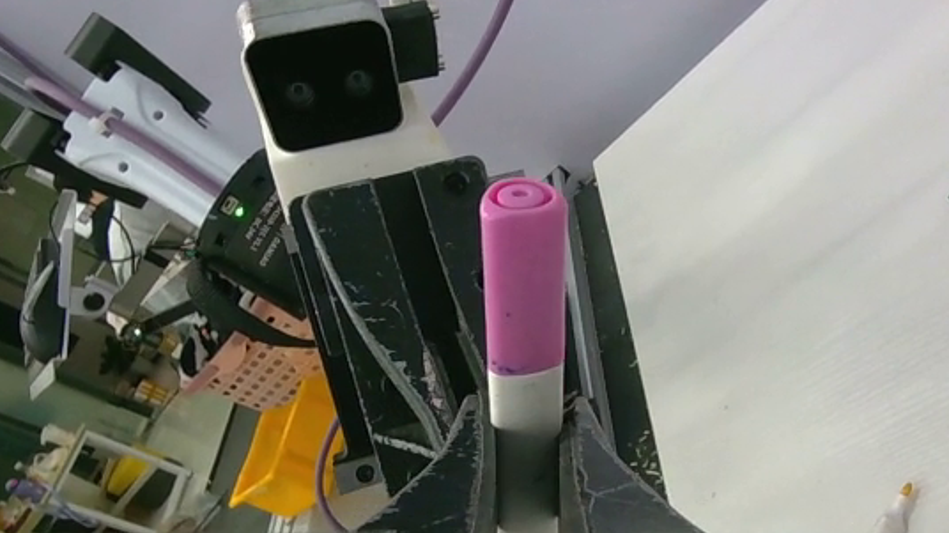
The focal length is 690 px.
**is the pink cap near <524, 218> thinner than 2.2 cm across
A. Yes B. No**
A

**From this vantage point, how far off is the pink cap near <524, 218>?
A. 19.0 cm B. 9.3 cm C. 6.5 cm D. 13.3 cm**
B

